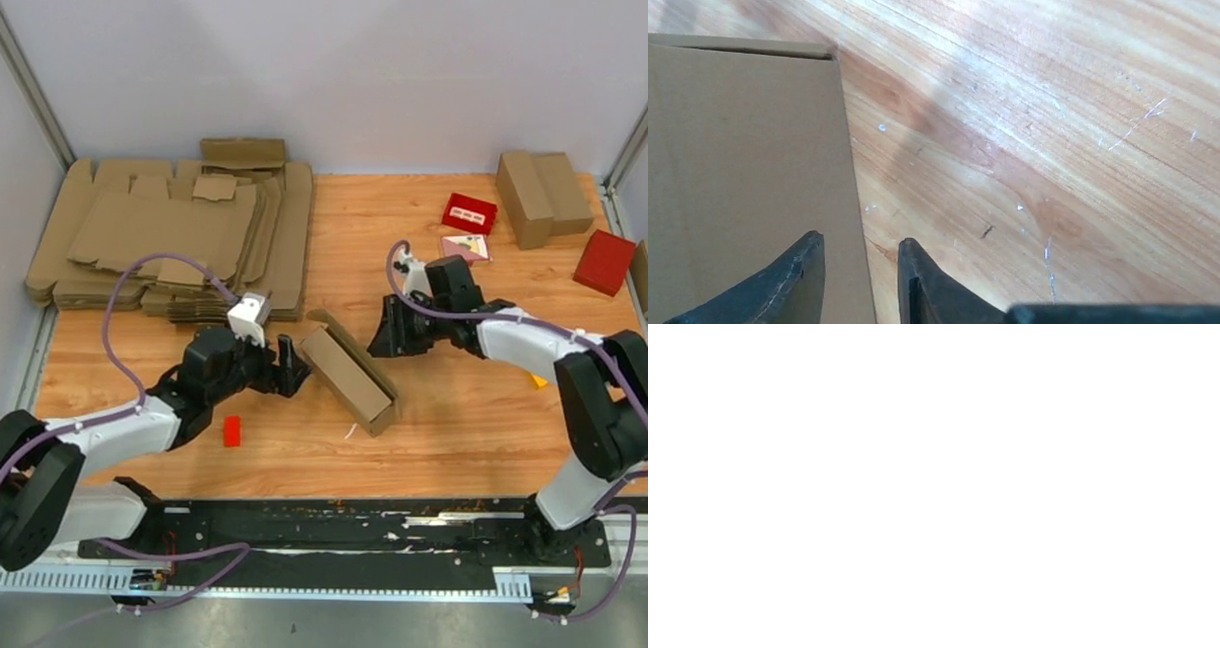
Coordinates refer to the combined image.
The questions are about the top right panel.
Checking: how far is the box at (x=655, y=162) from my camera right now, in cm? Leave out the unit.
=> 12.1
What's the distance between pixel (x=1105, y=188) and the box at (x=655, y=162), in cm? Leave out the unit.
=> 14.7
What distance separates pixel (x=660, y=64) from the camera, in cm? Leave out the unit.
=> 12.5
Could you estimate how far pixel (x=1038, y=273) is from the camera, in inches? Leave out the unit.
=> 6.7
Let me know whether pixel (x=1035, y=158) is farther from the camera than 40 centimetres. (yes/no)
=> No
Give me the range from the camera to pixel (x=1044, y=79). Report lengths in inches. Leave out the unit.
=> 6.4
